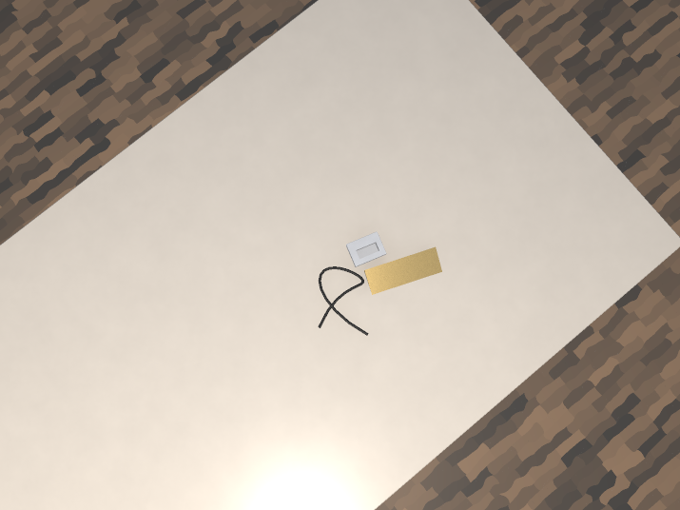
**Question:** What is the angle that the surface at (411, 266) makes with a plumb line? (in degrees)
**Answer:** Around 72°

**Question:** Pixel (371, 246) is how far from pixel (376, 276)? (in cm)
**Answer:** Around 6.1 centimeters

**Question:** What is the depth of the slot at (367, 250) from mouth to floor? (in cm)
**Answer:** Around 1.9 centimeters

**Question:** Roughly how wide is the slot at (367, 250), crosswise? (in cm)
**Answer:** Around 1.9 centimeters

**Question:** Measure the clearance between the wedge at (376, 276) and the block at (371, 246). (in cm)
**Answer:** Around 1.3 centimeters

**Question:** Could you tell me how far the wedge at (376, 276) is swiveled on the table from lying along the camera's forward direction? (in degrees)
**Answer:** Around 68°

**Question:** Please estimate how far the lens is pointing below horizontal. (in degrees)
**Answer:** Around 84°

